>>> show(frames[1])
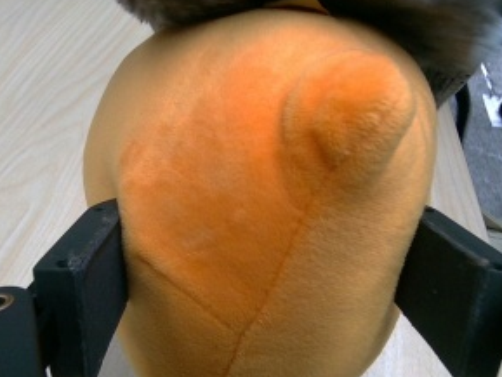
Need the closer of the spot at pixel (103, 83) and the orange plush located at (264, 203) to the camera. orange plush located at (264, 203)
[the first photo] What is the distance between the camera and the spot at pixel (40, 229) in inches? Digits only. 7.2
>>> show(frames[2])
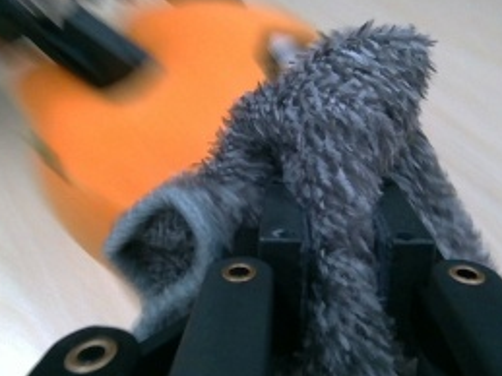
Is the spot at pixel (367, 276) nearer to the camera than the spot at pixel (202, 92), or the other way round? spot at pixel (367, 276)
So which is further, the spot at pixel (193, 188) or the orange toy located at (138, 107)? orange toy located at (138, 107)
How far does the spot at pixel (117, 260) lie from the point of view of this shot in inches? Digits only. 3.9
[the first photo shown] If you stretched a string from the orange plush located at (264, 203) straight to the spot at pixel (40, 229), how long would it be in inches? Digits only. 6.3
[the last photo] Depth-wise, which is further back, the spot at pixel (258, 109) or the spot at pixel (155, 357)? spot at pixel (258, 109)
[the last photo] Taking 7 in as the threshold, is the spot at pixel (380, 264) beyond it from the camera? no
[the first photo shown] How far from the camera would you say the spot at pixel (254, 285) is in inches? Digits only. 2.7
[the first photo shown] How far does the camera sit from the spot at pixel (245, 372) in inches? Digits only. 2.8
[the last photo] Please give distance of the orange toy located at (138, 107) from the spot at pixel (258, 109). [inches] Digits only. 1.7
